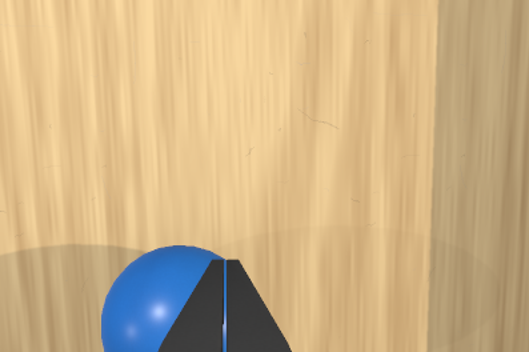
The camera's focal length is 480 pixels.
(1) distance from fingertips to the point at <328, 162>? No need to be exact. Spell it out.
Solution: Four inches
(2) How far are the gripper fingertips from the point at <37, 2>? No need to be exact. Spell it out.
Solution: Six inches
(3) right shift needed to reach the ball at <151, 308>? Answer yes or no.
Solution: No
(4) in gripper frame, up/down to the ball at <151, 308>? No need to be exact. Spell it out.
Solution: Down one inch
